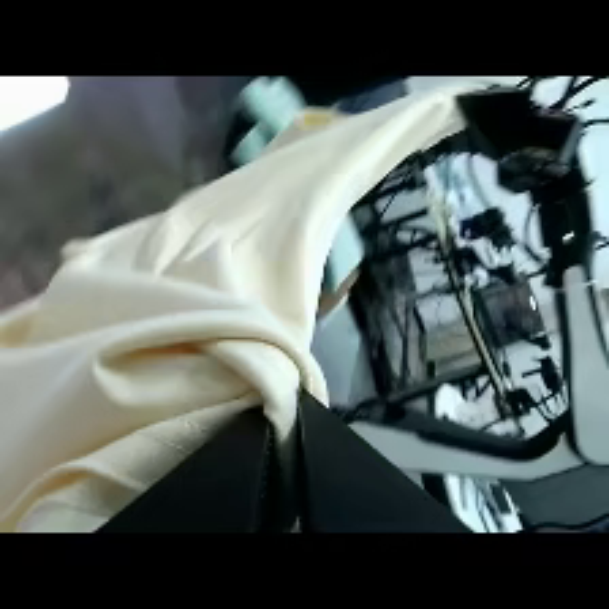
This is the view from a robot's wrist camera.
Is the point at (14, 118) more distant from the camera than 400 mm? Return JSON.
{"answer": true}

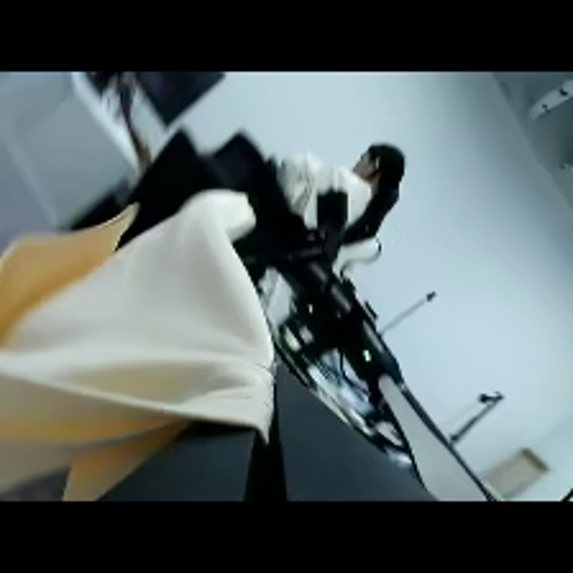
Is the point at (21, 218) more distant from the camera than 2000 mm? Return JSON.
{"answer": false}

